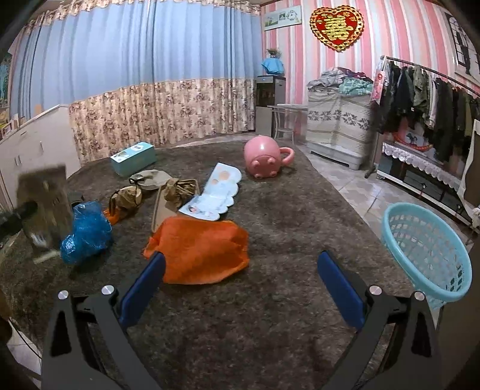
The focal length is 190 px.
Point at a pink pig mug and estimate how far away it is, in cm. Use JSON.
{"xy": [264, 159], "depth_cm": 34.7}
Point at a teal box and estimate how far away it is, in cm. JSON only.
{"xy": [133, 158], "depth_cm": 39.9}
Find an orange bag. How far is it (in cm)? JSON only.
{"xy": [200, 248], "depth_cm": 17.5}
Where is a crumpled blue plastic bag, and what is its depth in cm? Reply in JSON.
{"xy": [85, 233], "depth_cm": 15.4}
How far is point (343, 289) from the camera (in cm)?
7.2
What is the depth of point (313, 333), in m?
0.123
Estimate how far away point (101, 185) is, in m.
0.362
